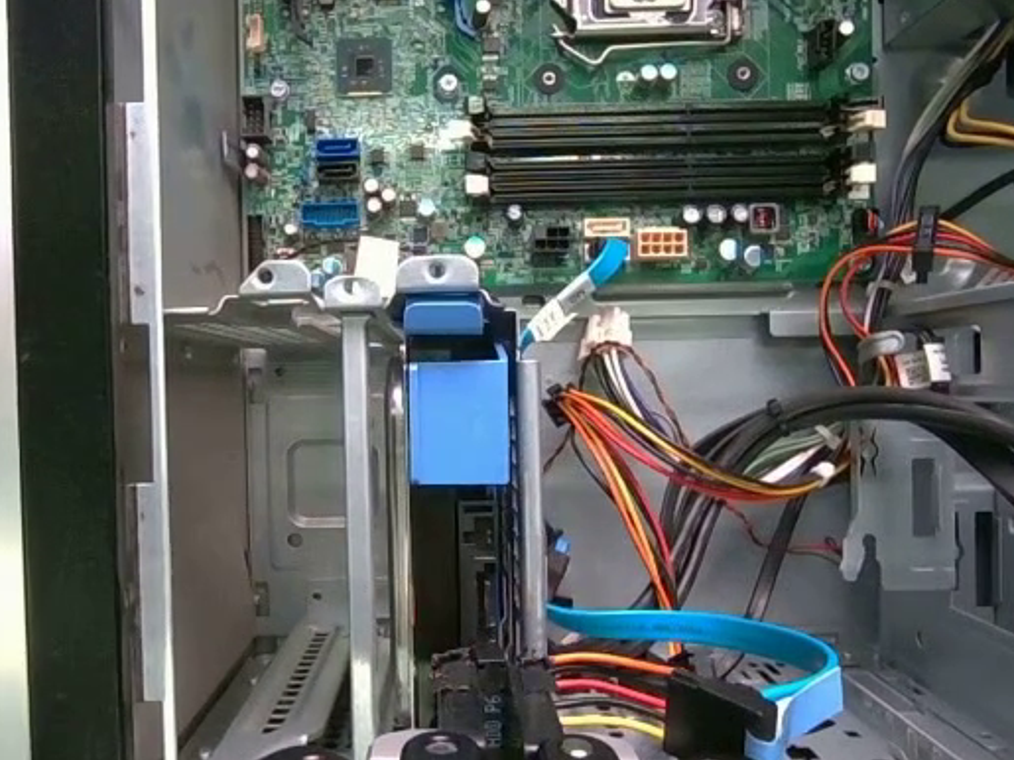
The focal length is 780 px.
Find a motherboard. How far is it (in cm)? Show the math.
Pixel: (514, 91)
Opposite edges: (243, 102), (871, 102)
Apparent size = 871 - 243 = 628 px
Actual size ≈ 24.1 cm
Distance from the camera = focal length * actual size / apparent size = 780 * 24.1 / 628 = 29.9 cm
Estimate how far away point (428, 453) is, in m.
0.168
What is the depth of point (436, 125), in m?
0.309
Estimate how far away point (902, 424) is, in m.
0.263
